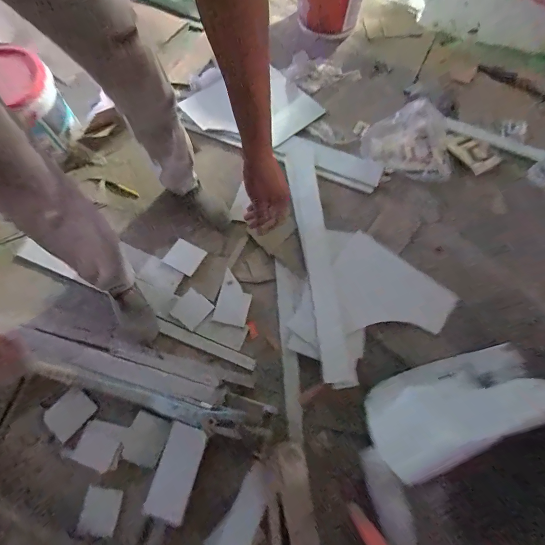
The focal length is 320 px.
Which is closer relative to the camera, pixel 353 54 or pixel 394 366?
pixel 394 366

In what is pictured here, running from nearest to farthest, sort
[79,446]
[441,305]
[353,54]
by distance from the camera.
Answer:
[79,446]
[441,305]
[353,54]

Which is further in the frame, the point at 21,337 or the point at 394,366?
the point at 21,337

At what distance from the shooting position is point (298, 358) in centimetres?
91.7

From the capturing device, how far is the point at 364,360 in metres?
0.919

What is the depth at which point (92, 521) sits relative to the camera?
804 millimetres

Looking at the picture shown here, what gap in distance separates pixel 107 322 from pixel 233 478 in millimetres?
566

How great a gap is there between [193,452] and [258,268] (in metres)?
0.548

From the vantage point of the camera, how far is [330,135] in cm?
121.7

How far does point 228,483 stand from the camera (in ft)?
2.734

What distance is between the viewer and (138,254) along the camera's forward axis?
1.027 m

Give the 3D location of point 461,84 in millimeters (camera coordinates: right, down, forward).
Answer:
(796, -790, 1334)

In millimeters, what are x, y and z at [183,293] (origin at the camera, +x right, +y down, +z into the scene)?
(-281, 68, 1000)

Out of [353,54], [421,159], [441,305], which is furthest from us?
[353,54]

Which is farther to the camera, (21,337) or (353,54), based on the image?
(353,54)

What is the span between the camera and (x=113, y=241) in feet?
2.714

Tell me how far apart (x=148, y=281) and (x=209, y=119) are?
0.809 metres

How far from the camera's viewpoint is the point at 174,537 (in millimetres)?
793

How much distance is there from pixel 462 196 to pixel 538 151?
352 mm

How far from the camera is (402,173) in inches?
43.64

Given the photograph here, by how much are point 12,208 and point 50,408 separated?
0.666m

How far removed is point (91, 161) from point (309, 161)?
2.627ft

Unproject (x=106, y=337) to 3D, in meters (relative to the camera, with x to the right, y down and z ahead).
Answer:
(-0.490, 0.191, 0.938)
